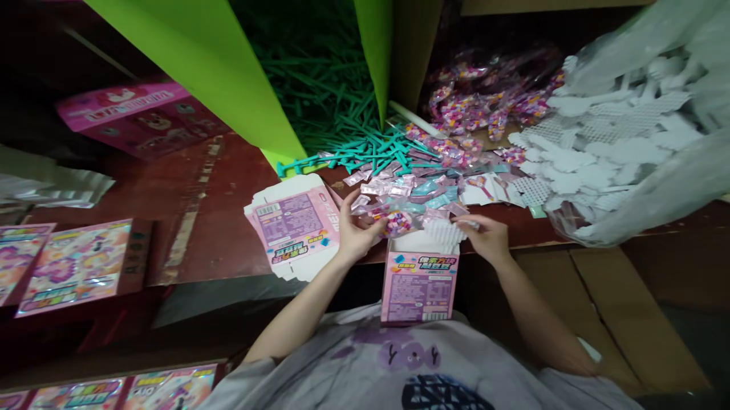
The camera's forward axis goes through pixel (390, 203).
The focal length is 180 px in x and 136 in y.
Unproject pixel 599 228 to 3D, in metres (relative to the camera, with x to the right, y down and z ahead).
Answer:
(0.441, 0.069, 0.381)

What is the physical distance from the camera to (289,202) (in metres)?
0.399

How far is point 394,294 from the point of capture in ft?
1.082

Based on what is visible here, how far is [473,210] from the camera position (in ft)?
1.392

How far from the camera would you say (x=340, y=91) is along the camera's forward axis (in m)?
0.446

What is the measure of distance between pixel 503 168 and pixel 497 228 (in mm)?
270

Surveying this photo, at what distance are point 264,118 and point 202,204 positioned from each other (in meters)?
0.300

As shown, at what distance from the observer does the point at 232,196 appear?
1.399 feet

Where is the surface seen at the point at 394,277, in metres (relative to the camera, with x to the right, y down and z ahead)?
(0.009, 0.177, 0.329)

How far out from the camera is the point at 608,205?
38.9cm

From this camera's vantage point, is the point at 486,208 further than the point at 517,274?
Yes

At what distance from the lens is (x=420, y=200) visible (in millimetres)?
406

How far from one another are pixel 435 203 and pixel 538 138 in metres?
0.335

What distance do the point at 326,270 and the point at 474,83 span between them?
2.136 feet

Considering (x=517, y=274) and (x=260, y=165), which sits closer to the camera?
(x=517, y=274)

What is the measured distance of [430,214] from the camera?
0.400m

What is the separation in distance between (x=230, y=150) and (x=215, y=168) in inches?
2.97

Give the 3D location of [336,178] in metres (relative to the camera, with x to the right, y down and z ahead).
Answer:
(-0.132, -0.083, 0.449)

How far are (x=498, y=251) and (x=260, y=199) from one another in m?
0.493

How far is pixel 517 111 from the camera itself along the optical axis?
0.483 meters
